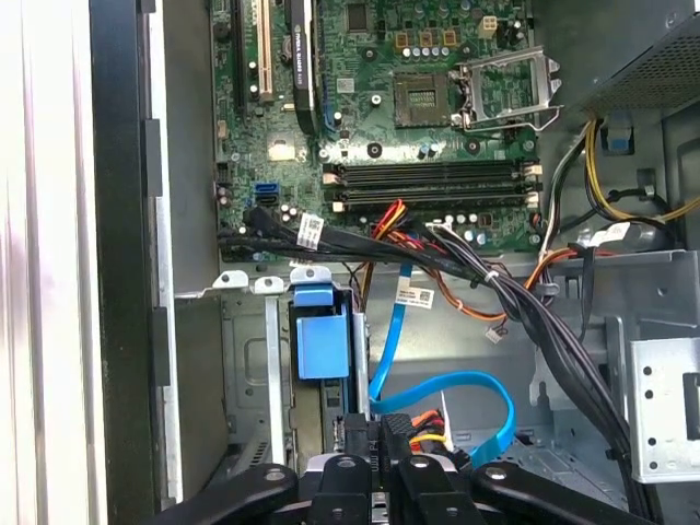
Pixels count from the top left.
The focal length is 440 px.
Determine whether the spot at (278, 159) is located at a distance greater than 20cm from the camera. yes
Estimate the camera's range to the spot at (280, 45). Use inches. Depth: 13.0in.
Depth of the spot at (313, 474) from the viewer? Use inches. About 4.4in from the camera.
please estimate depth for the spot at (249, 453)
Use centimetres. The depth is 30.0cm.
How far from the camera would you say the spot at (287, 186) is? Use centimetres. Somewhere near 32.8cm.
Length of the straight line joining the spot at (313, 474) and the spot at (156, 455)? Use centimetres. Straight line: 9.0cm.
